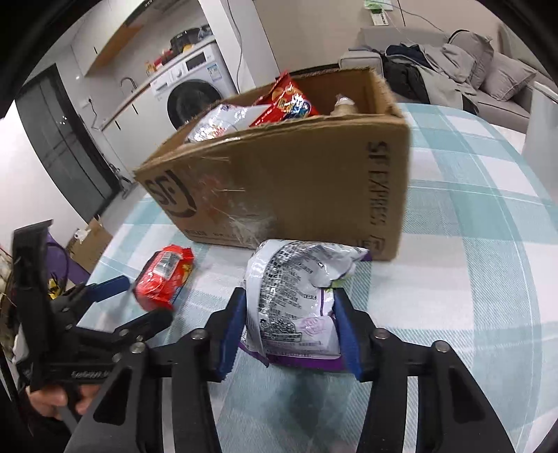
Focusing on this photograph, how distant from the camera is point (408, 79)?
695 mm

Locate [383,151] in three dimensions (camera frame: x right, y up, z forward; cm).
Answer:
(4.3, 4.0, 8.3)

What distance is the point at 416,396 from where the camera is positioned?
3.44 inches

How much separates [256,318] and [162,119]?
2.412m

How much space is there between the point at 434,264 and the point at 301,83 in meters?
0.234

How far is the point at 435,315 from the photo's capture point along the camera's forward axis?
0.116 meters

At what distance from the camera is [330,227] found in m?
0.137

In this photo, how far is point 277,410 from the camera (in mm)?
107

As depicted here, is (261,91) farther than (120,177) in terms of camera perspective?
No

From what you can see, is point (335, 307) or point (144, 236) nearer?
point (335, 307)

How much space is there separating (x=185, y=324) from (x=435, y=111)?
1.799ft

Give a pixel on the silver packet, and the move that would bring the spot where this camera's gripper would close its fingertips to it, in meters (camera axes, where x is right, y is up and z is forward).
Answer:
(293,296), offset (0.001, 0.006, -0.016)

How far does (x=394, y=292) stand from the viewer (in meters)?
0.137

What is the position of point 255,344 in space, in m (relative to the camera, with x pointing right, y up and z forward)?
(-0.019, -0.059, 0.110)

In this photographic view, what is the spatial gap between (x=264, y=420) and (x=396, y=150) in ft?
0.564

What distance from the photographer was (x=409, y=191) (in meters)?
0.192

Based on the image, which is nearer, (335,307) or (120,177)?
(335,307)

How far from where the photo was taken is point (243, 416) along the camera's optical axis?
0.107 metres
